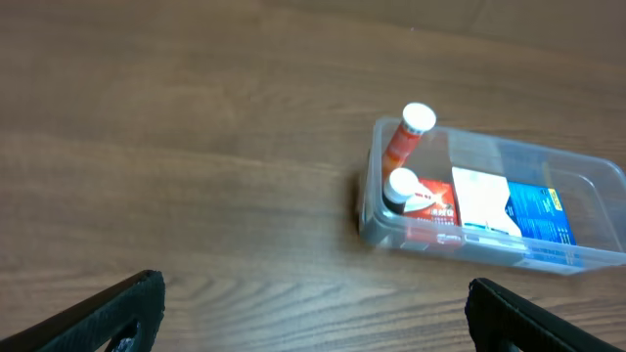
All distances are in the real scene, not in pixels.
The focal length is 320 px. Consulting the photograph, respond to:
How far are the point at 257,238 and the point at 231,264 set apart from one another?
4.2cm

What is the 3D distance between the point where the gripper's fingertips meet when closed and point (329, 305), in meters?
0.277

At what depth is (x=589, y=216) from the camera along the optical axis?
0.417 meters

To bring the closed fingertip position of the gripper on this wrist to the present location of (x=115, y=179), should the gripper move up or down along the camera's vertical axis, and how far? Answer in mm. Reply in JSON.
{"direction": "up", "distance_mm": 30}

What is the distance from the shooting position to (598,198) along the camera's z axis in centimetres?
40.6

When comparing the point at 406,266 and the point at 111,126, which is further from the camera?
the point at 111,126

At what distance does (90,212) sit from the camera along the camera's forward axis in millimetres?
357

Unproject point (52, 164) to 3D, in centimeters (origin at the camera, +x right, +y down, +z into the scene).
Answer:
(-31.7, -1.4, 37.9)

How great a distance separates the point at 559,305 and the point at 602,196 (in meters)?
0.149

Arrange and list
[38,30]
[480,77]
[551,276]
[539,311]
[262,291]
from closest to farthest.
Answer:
[539,311], [262,291], [551,276], [38,30], [480,77]

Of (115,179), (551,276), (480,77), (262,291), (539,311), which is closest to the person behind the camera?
(539,311)

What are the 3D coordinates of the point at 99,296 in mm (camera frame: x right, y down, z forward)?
(-50, 28, 73)

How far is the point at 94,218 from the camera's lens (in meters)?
0.355

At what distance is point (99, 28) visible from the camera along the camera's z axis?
51.0 cm

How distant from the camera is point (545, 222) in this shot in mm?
413

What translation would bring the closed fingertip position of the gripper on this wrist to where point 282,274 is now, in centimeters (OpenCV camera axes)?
(-3.6, 7.6, 26.3)

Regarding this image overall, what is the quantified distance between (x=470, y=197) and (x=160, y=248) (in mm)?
379

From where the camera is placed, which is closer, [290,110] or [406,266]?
[406,266]

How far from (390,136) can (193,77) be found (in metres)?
0.317

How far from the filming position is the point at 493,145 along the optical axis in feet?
1.280

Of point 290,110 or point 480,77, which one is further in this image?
point 480,77

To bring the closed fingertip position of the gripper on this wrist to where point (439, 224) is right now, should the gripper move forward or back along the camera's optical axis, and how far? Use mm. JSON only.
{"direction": "forward", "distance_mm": 228}

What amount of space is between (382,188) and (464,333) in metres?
0.196

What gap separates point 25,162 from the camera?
1.232 ft

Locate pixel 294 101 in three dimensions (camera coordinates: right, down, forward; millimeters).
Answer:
(-31, -118, 498)

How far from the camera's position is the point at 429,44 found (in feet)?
2.105

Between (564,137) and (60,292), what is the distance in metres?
0.769
